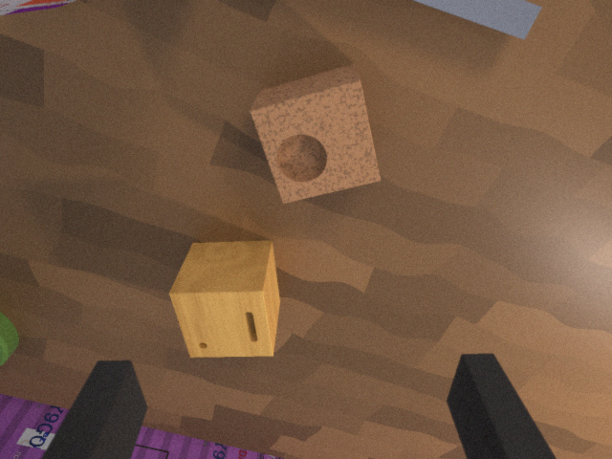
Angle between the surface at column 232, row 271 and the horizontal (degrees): 90
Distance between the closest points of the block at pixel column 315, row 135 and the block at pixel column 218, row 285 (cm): 6
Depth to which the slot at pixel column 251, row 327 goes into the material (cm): 1
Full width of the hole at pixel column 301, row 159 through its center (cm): 3
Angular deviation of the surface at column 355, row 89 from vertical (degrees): 90
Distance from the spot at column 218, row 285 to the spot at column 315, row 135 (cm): 13
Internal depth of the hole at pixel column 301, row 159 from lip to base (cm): 1
